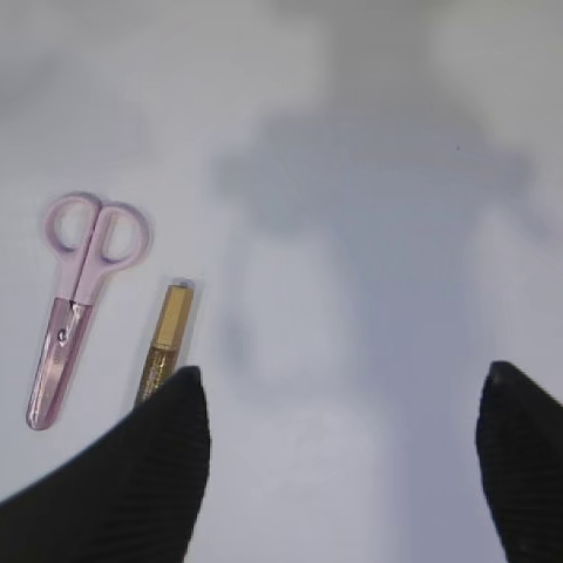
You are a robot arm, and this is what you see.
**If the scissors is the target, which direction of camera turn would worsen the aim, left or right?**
right

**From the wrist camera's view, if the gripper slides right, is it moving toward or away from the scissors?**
away from

